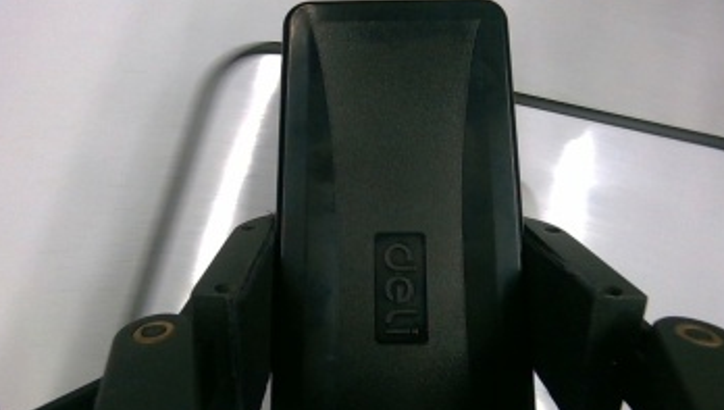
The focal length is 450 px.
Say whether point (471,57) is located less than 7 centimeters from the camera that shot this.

No

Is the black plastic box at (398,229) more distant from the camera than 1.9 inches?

Yes

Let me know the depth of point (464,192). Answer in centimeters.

8.3 centimeters

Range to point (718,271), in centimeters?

11.8 centimeters

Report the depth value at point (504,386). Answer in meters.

0.076 meters

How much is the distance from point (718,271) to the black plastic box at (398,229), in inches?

3.7 inches

